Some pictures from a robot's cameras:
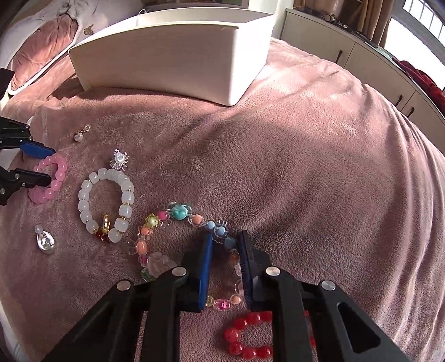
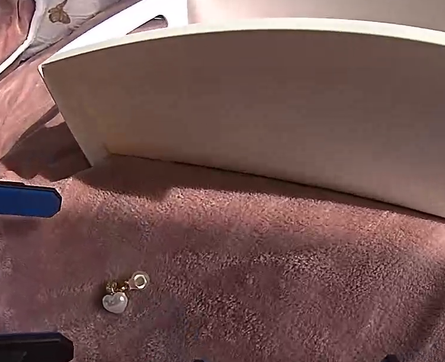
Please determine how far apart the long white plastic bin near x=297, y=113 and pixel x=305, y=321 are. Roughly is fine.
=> My estimate is 4 inches.
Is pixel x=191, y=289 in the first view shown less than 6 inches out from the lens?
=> Yes
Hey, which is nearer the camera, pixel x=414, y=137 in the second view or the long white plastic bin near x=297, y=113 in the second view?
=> Looks like pixel x=414, y=137 in the second view.
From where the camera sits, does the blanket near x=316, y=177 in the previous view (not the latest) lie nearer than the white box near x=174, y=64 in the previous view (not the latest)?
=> Yes
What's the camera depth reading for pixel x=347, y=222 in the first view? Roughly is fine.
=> It's roughly 5 inches from the lens.
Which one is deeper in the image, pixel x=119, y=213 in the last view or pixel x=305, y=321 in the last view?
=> That would be pixel x=119, y=213 in the last view.
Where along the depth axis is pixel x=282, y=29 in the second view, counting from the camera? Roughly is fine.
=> It's about 5 inches away.
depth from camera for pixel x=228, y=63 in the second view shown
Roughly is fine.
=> 6 inches, roughly.
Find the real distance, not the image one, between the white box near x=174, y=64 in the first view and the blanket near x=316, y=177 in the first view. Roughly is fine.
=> Straight line: 7 inches.
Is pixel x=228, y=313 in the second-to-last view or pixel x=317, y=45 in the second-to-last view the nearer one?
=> Pixel x=228, y=313 in the second-to-last view.
